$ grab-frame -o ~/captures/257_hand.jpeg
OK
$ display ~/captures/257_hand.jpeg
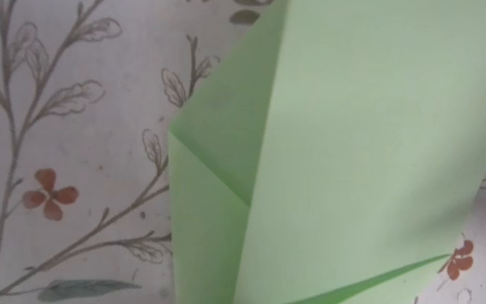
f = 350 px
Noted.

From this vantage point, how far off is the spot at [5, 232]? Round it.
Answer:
Roughly 0.10 m.
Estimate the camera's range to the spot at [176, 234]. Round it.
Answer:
Close to 0.11 m.
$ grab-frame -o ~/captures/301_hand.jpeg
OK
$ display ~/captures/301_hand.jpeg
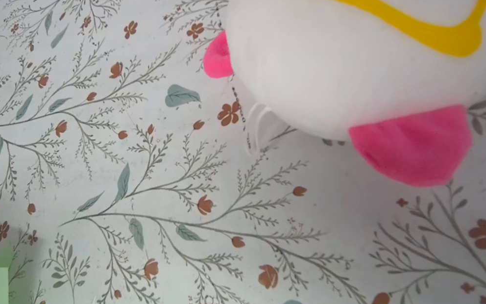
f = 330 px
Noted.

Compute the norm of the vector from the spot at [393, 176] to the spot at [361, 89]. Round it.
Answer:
Just about 0.03 m.
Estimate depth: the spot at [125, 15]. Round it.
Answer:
Approximately 0.30 m.
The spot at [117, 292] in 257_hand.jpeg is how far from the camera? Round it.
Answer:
Roughly 0.10 m.
